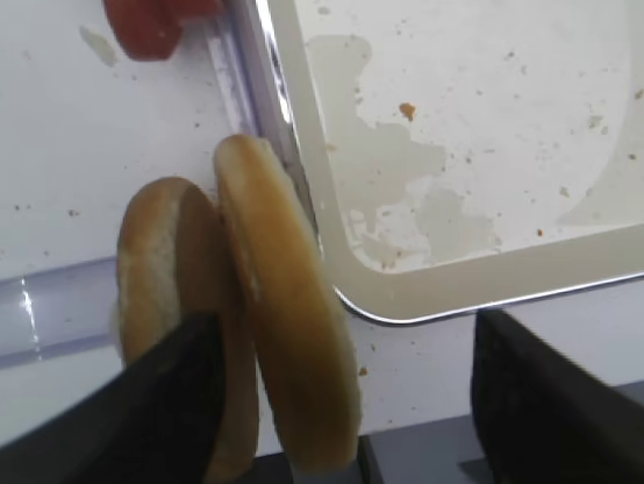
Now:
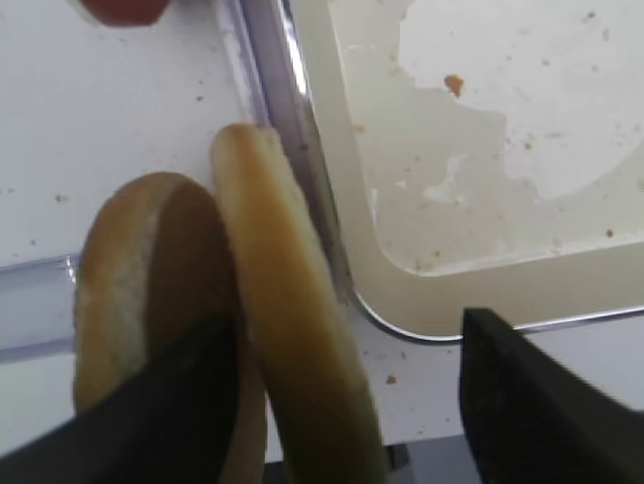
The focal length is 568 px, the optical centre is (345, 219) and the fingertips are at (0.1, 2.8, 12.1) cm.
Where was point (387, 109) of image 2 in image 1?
[354, 132]
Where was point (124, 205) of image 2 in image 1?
[151, 194]
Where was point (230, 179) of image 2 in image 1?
[234, 168]
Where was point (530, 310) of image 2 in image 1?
[480, 295]
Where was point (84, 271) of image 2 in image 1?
[121, 244]
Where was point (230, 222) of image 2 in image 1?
[236, 199]
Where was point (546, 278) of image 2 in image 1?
[491, 271]
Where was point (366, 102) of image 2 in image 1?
[337, 127]
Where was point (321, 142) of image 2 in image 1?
[300, 158]
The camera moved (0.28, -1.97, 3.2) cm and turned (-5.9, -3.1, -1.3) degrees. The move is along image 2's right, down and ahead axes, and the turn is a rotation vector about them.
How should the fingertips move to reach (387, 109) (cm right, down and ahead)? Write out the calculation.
Match in image 1: (354, 132)
Lens distortion: small
Without the rotation = (354, 132) rotated by (5.9, 3.1, 1.3) degrees = (388, 71)
Shift in y = 71 - 109 = -38 px
Pixels from centre = 71 - 219 = -148 px
Depth = (focal length * move down - pixels from centre * move ahead) / shift = (568 * (-1.97) - (-148) * 3.2) / (-38) = (-1118.96 - (-473.6)) / (-38) = -645.36 / (-38) = 17.0 cm
Right of the camera = (x - centre x) * depth / focal length = (387 - 345) * 17.0 / 568 = 1.3 cm
Down from the camera = (y - centre y) * depth / focal length = (109 - 219) * 17.0 / 568 = -3.3 cm
Offset = (right, down, depth) - fingertips = (1.3, -3.3, 17.0) - (0.1, 2.8, 12.1) = (1.2, -6.1, 4.9) cm
Would the fingertips close on that exact spot? no
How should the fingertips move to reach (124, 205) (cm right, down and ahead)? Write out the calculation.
Match in image 1: (151, 194)
Lens distortion: small
Without the rotation = (151, 194) rotated by (5.9, 3.1, 1.3) degrees = (184, 132)
Shift in y = 132 - 205 = -73 px
Pixels from centre = 132 - 219 = -87 px
Depth = (focal length * move down - pixels from centre * move ahead) / shift = (568 * (-1.97) - (-87) * 3.2) / (-73) = (-1118.96 - (-278.4)) / (-73) = -840.56 / (-73) = 11.5 cm
Right of the camera = (x - centre x) * depth / focal length = (124 - 345) * 11.5 / 568 = -4.5 cm
Down from the camera = (y - centre y) * depth / focal length = (205 - 219) * 11.5 / 568 = -0.3 cm
Offset = (right, down, depth) - fingertips = (-4.5, -0.3, 11.5) - (0.1, 2.8, 12.1) = (-4.6, -3.1, -0.6) cm
Would the fingertips close on that exact spot? no
